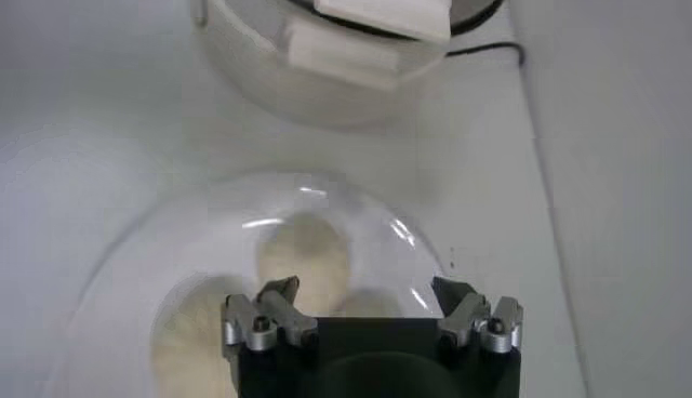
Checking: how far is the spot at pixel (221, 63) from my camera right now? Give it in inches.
14.3
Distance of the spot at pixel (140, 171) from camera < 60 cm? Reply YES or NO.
YES
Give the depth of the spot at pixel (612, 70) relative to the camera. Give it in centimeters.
40.1
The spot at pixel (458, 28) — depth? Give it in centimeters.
26.9
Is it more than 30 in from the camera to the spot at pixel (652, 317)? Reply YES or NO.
NO
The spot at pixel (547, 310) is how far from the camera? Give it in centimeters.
38.6
